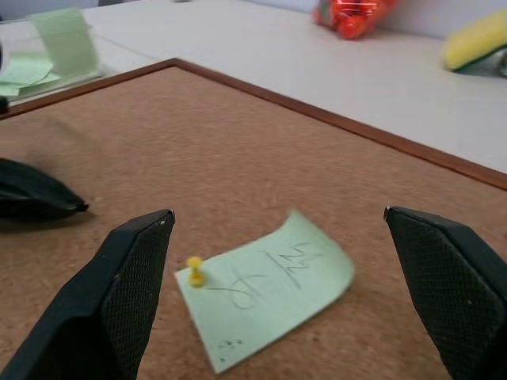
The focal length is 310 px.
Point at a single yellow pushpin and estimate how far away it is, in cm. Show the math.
Position in the image: (194, 271)
Opposite edges: (194, 256), (196, 286)
Size in pixels = √((196 - 194)² + (286 - 256)²) = 30 px
Physical size ≈ 1.4 cm
Distance from the camera = focal length · physical size / size in pixels = 310 · 1.4 / 30 = 14.5 cm
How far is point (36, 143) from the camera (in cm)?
23.7
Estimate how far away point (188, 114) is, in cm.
27.3
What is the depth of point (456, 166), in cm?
21.2
